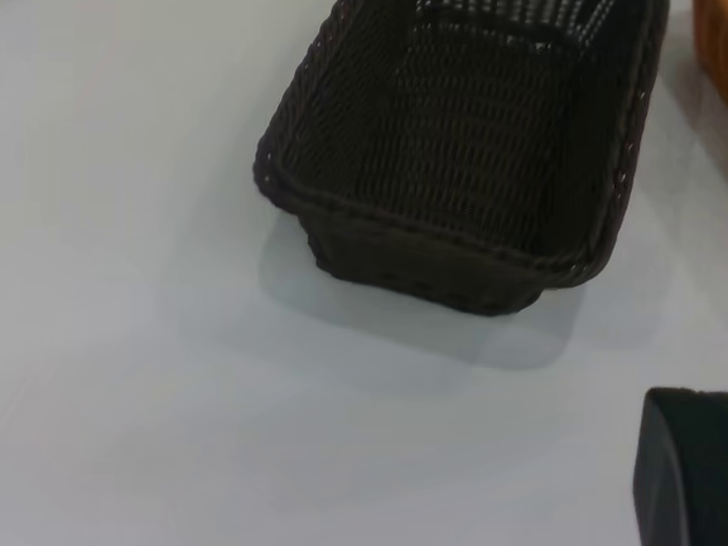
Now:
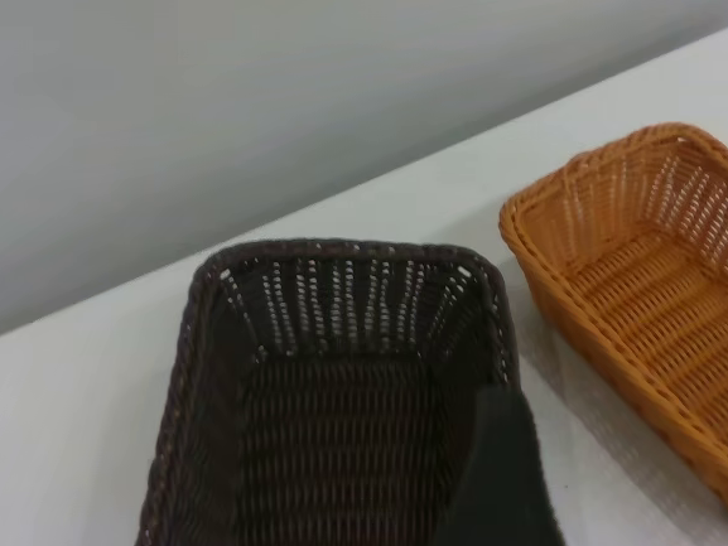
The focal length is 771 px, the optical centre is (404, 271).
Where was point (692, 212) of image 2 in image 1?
out of view
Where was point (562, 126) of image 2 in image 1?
out of view
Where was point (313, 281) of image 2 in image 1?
out of view
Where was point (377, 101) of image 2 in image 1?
out of view
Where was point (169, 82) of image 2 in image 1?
out of view
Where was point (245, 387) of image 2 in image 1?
[408, 34]
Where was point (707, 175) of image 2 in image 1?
out of view
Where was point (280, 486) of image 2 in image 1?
[418, 111]
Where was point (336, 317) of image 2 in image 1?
out of view
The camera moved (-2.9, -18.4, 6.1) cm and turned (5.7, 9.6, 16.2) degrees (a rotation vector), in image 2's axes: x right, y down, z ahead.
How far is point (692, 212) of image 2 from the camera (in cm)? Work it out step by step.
In image 1: out of view, so can't triangulate
Depth by eye ≈ 62.5 cm
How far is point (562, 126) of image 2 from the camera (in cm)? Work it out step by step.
In image 1: out of view, so can't triangulate
Depth by eye ≈ 75.3 cm
